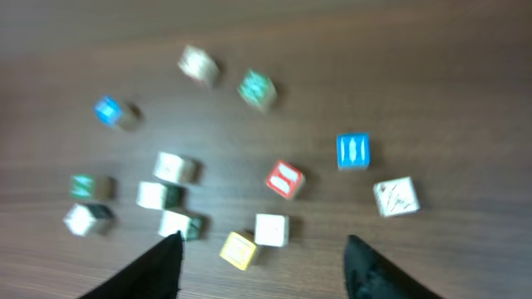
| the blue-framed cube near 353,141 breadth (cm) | 3 |
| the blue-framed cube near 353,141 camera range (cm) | 27 |
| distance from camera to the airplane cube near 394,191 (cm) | 26 |
